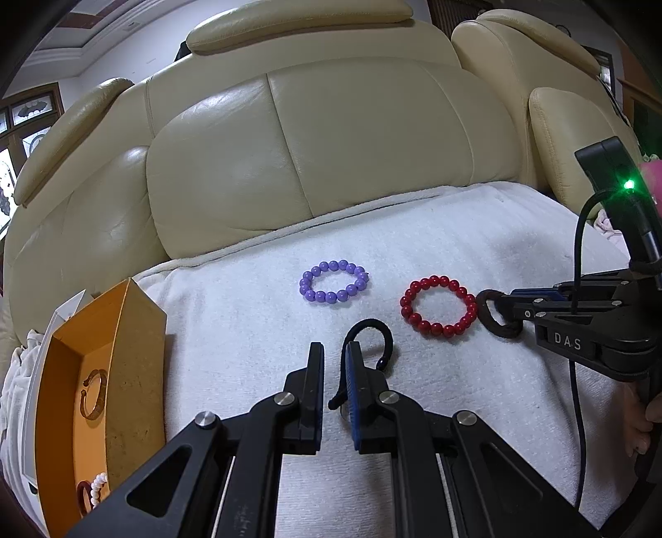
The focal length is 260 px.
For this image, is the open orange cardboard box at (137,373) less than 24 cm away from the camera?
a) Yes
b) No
a) Yes
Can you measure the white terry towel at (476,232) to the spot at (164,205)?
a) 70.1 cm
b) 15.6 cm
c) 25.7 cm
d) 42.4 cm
d) 42.4 cm
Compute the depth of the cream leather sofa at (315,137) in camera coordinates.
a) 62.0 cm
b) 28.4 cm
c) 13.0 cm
b) 28.4 cm
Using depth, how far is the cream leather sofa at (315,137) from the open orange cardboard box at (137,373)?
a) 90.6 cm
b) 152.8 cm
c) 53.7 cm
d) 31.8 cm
d) 31.8 cm
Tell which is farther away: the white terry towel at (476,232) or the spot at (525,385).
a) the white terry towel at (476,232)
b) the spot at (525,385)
a) the white terry towel at (476,232)
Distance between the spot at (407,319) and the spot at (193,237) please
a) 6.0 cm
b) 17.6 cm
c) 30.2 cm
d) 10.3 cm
c) 30.2 cm
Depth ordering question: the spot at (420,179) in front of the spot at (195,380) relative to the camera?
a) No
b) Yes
a) No
